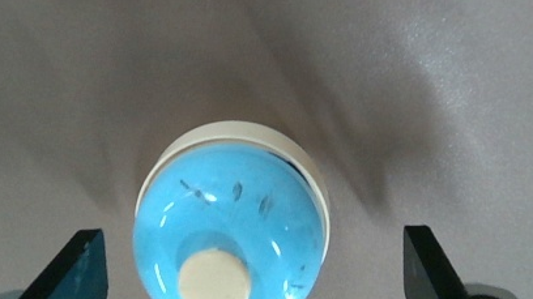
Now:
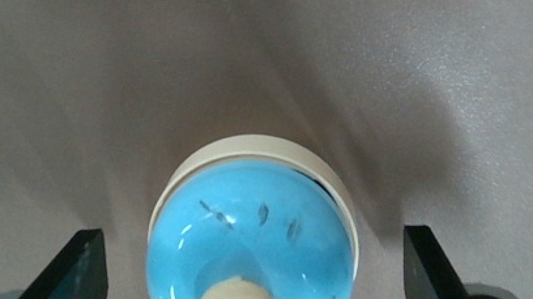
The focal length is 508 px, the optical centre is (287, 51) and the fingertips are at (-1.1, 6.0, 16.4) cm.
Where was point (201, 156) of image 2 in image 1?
[186, 139]
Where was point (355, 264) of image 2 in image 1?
[327, 237]
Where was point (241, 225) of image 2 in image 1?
[217, 202]
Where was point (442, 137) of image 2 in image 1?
[425, 119]
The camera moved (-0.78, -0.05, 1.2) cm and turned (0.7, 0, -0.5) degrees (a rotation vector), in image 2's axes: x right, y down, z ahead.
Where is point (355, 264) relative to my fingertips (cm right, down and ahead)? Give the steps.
Same point in image 1: (327, 237)
Lens distortion: small
With the camera's turn undone = (327, 237) rotated by (-0.7, 0, 0.5) degrees = (326, 244)
Disparity in x = 326 - 355 = -29 px
Pixels from centre = 326 - 287 = 39 px
Depth = (focal length × move right - pixels from centre × move ahead) / disparity = (508 × (-0.78) - 39 × 1.2) / (-29) = (-396.24 - 46.8) / (-29) = -443.04 / (-29) = 15.3 cm
Right of the camera = (x - centre x) × depth / focal length = (355 - 287) × 15.3 / 508 = 2.0 cm
Down from the camera = (y - centre y) × depth / focal length = (264 - 51) × 15.3 / 508 = 6.4 cm
Offset = (right, down, depth) - fingertips = (2.0, 6.4, 15.3) - (-1.1, 6.0, 16.4) = (3.1, 0.4, -1.1) cm
If I closed now, would that point be between the fingertips? maybe
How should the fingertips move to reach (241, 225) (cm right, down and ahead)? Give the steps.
Same point in image 1: (217, 202)
Lens distortion: small
With the camera's turn undone = (217, 202) rotated by (-0.7, 0, 0.5) degrees = (215, 208)
Disparity in x = 215 - 241 = -26 px
Pixels from centre = 215 - 287 = -72 px
Depth = (focal length × move right - pixels from centre × move ahead) / disparity = (508 × (-0.78) - (-72) × 1.2) / (-26) = (-396.24 - (-86.4)) / (-26) = -309.84 / (-26) = 11.9 cm
Right of the camera = (x - centre x) × depth / focal length = (241 - 287) × 11.9 / 508 = -1.1 cm
Down from the camera = (y - centre y) × depth / focal length = (225 - 51) × 11.9 / 508 = 4.1 cm
Offset = (right, down, depth) - fingertips = (-1.1, 4.1, 11.9) - (-1.1, 6.0, 16.4) = (0.0, -1.9, -4.5) cm
If I closed now, would that point be between the fingertips? no
